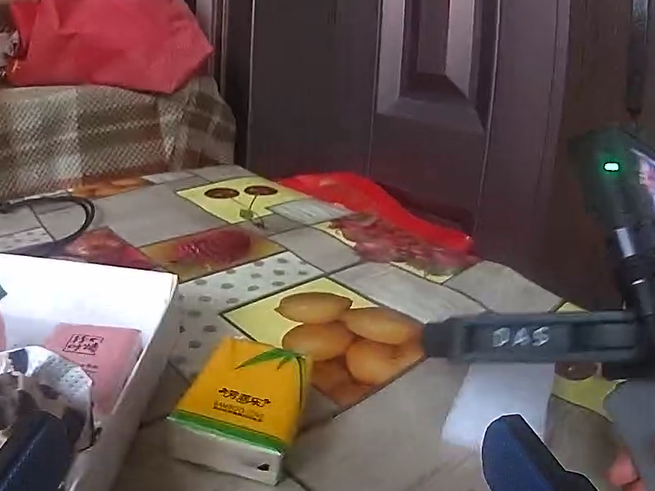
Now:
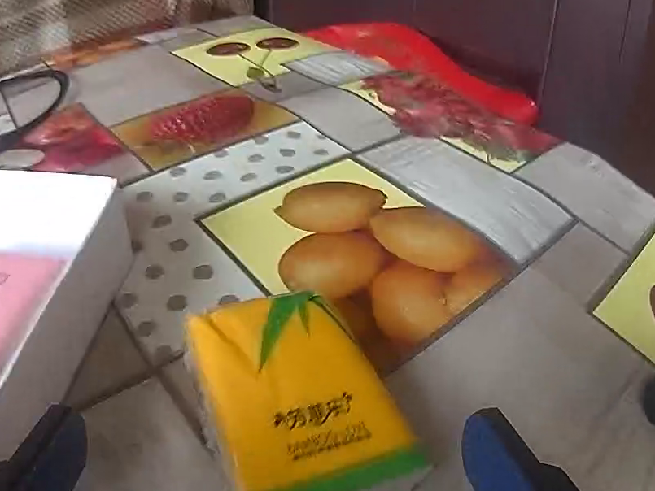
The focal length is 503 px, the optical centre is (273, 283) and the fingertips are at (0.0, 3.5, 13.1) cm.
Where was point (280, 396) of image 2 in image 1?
[289, 396]
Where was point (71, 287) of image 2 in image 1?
[158, 340]
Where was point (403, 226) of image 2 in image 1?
[365, 318]
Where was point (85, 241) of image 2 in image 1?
[163, 316]
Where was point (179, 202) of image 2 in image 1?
[204, 302]
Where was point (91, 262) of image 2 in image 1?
[164, 331]
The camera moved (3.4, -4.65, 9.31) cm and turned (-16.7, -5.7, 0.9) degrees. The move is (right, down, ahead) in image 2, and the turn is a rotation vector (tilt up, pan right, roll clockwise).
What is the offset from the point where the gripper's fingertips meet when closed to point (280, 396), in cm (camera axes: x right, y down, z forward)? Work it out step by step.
In image 1: (289, 396)
Lens distortion: small
With the camera's turn undone = (289, 396) rotated by (16.7, 5.7, -0.9) degrees = (339, 247)
Shift in y = 247 - 396 = -149 px
Pixels from centre = 247 - 283 = -36 px
Depth = (focal length × move down - pixels from centre × move ahead) / shift = (503 × (-4.65) - (-36) × 9.31) / (-149) = (-2338.95 - (-335.16)) / (-149) = -2003.79 / (-149) = 13.4 cm
Right of the camera = (x - centre x) × depth / focal length = (280 - 273) × 13.4 / 503 = 0.2 cm
Down from the camera = (y - centre y) × depth / focal length = (396 - 283) × 13.4 / 503 = 3.0 cm
From the fingertips = (right, down, depth) - fingertips = (0.2, 3.0, 13.4) - (0.0, 3.5, 13.1) = (0.2, -0.5, 0.3) cm
Between the fingers? yes
